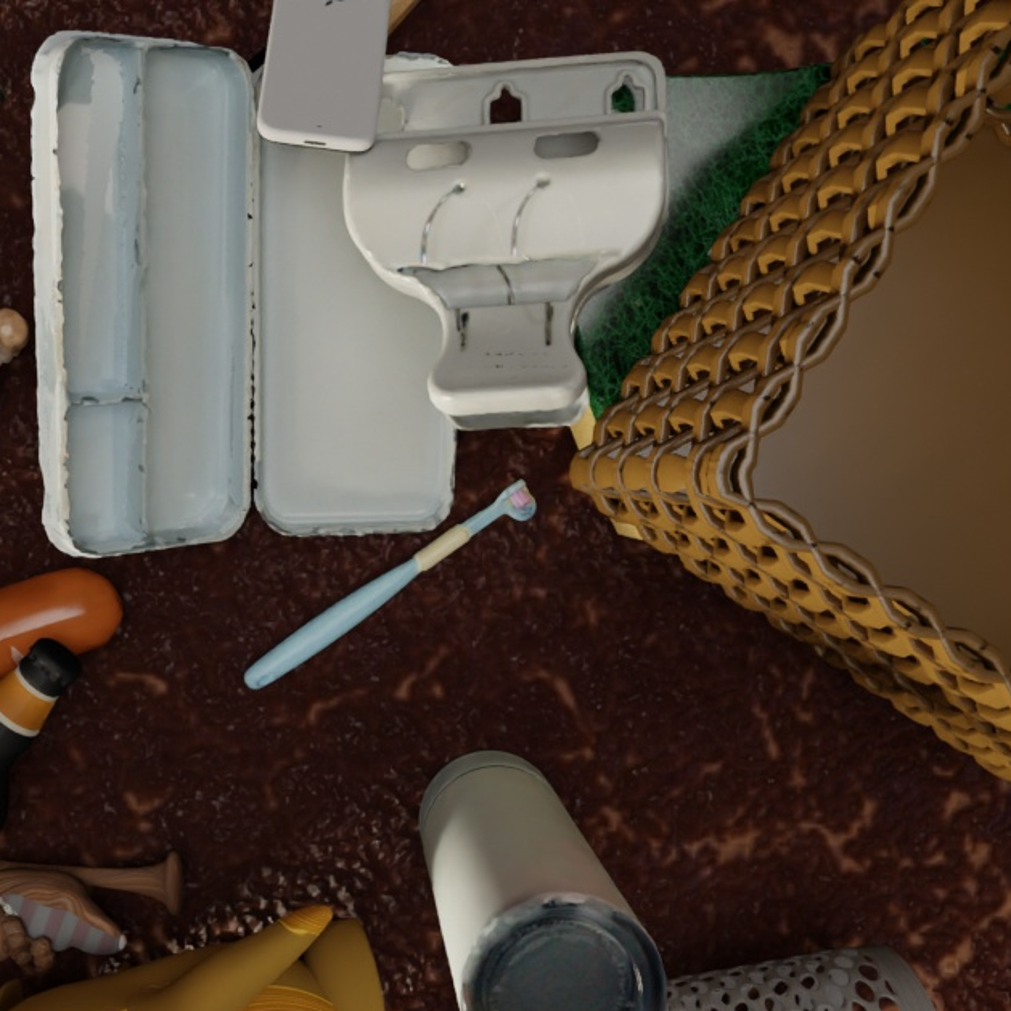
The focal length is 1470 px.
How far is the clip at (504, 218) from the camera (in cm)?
56.7
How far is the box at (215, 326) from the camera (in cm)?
61.4
